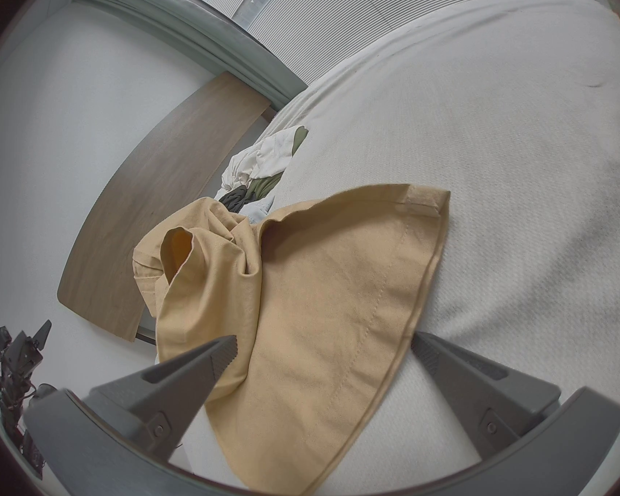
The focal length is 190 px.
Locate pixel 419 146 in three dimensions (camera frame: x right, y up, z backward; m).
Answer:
(0.082, 0.077, -0.117)

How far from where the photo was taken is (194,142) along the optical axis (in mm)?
772

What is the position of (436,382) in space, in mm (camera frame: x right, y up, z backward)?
(51, -56, -58)

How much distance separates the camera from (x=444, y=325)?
0.07 meters

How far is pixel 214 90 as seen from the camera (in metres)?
0.83

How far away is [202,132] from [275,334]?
3.491 ft

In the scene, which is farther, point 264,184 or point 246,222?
point 264,184

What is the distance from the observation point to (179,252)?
0.519 ft

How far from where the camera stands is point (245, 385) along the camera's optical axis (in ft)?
0.42

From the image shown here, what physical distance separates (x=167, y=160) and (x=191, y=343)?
93.5 cm

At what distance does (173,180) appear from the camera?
71.2 centimetres

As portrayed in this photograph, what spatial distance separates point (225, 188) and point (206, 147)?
1.839ft

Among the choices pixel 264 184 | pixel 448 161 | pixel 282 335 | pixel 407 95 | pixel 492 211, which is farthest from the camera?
pixel 264 184

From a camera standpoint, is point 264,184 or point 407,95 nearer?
point 407,95

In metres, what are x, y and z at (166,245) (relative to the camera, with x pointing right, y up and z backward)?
(-0.132, 0.001, -0.149)

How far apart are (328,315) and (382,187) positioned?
8.5cm

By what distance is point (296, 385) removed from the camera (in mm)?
103

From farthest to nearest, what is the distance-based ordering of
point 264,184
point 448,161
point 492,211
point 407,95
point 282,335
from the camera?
1. point 264,184
2. point 407,95
3. point 282,335
4. point 448,161
5. point 492,211

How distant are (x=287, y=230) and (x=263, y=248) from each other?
3.9 centimetres

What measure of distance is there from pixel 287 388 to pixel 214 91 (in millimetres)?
1340

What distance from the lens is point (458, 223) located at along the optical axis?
0.258 feet

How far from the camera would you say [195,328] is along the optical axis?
11.8 centimetres

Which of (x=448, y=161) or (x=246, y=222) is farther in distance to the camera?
(x=246, y=222)
